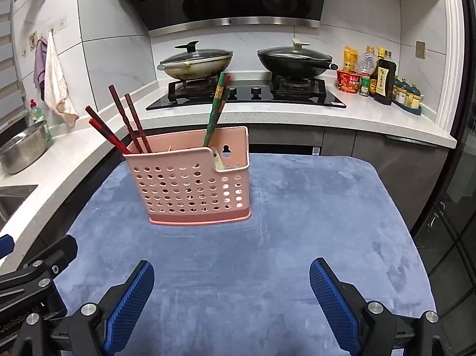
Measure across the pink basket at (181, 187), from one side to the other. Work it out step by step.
Physical span ≈ 15.7 cm
Opposite edges: (185, 131), (193, 224)
Span in the image = √((193 − 185)² + (224 − 131)²) = 93 px
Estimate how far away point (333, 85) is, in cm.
98.4
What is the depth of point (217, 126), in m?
0.691
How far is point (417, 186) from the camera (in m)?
0.732
